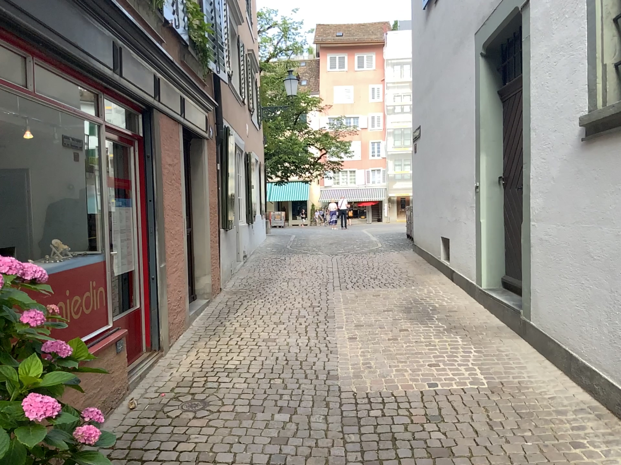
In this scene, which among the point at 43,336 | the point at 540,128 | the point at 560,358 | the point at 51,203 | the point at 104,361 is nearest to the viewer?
the point at 43,336

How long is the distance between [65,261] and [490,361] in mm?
3217

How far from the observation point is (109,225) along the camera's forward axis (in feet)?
12.0

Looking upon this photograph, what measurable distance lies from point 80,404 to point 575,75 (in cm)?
373

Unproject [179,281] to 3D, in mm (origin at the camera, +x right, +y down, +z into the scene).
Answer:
(-1215, 467, 4988)

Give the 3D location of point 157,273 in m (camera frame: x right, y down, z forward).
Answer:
(-1.30, 0.36, 4.53)

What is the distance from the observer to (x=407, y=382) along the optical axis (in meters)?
3.77

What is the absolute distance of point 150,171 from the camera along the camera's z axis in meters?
4.43

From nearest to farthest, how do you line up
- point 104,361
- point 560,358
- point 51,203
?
point 104,361, point 560,358, point 51,203

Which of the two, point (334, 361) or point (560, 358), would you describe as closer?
point (560, 358)

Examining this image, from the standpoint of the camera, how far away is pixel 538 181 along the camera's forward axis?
4.28 metres

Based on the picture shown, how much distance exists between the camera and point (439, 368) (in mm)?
4020

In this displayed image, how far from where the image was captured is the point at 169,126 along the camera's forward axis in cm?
489

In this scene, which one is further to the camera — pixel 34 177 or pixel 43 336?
pixel 34 177

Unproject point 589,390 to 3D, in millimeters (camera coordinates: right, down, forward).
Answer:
(1875, 1039, 3408)

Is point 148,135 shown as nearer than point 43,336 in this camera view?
No

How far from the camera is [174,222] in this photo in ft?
16.1

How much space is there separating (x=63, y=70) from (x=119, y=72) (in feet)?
2.25

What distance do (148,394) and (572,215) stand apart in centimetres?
322

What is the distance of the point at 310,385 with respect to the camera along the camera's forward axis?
379cm

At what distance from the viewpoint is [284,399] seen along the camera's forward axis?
353cm

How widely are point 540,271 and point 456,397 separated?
146 cm

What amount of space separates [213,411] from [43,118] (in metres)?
2.85
